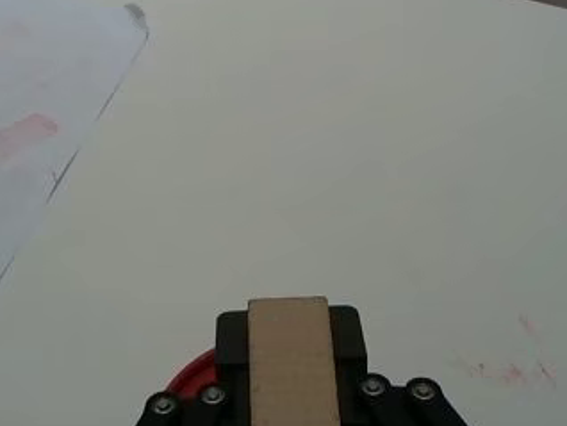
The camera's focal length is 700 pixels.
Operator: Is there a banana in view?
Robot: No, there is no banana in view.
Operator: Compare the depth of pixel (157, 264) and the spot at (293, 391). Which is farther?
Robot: pixel (157, 264)
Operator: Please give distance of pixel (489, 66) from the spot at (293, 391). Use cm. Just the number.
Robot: 16.7
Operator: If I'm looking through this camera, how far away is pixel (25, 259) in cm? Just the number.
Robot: 21.0
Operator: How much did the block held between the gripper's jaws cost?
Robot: The cost of the block cannot be determined from the photo.
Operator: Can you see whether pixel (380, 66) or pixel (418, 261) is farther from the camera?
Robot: pixel (380, 66)
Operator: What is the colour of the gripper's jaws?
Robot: The gripper's jaws are black.
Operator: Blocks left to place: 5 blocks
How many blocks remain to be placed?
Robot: 5 blocks
